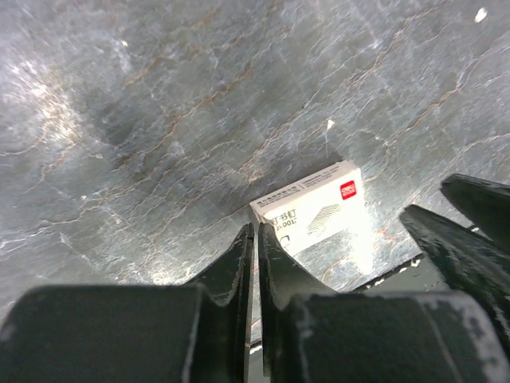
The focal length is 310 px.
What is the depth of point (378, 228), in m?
0.20
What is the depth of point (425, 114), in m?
0.17
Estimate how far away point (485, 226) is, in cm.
13.1
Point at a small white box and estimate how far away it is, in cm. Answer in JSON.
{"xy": [311, 209], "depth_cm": 14.9}
